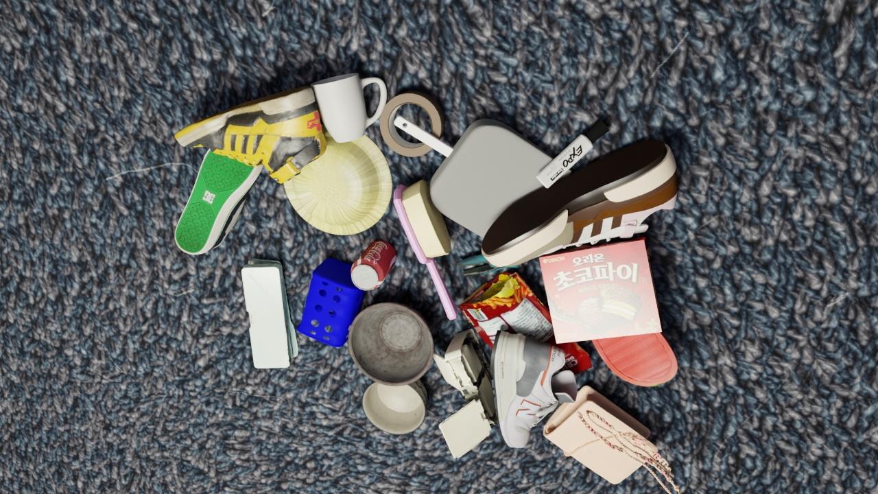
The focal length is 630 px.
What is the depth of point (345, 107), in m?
0.902
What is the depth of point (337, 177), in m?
0.983
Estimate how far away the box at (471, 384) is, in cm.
100.9
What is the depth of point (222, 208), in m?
0.991
